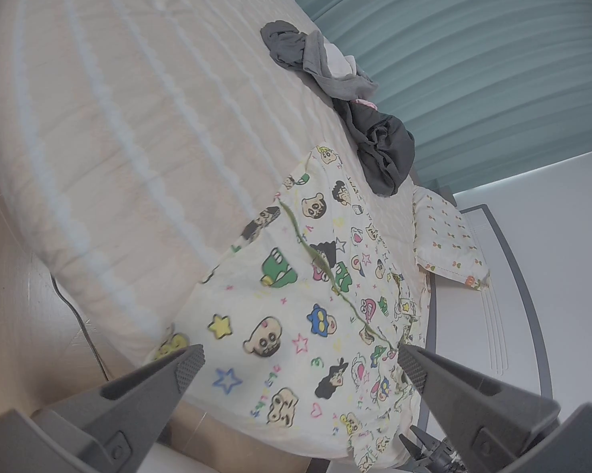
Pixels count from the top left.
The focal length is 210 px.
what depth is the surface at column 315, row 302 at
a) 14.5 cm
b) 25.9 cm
b
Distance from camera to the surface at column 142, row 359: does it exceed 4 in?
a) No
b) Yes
b
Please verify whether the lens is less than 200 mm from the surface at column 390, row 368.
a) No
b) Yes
a
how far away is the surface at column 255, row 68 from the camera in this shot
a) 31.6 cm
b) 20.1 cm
a
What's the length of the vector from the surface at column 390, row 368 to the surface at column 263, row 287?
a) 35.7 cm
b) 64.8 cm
a
